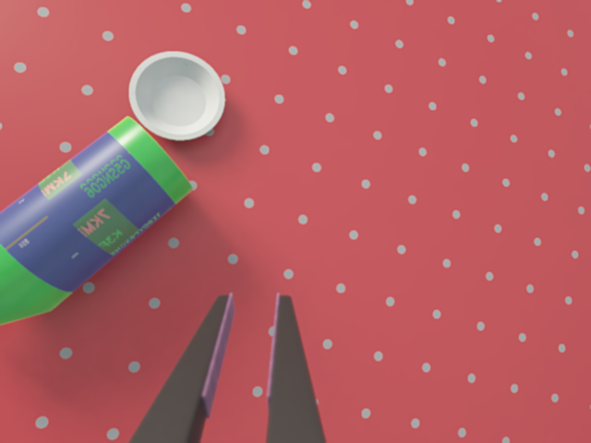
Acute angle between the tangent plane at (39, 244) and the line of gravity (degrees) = 82
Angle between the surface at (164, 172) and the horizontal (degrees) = 32
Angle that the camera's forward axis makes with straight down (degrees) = 15
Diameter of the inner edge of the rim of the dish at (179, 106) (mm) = 58
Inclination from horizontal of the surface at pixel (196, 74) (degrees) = 46
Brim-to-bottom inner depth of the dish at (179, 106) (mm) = 10
